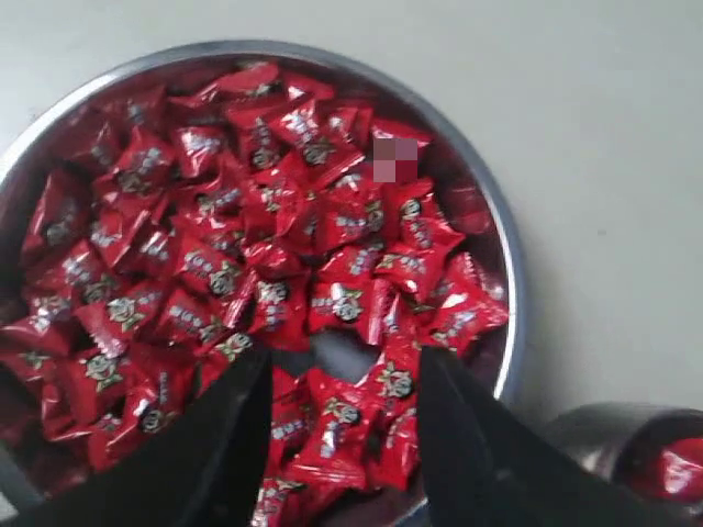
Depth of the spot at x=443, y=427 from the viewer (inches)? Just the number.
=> 3.8
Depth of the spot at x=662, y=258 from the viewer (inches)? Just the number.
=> 10.8
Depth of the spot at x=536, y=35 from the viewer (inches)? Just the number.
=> 12.7
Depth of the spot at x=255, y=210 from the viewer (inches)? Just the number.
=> 9.9
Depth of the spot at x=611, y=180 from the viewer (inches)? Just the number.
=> 11.4
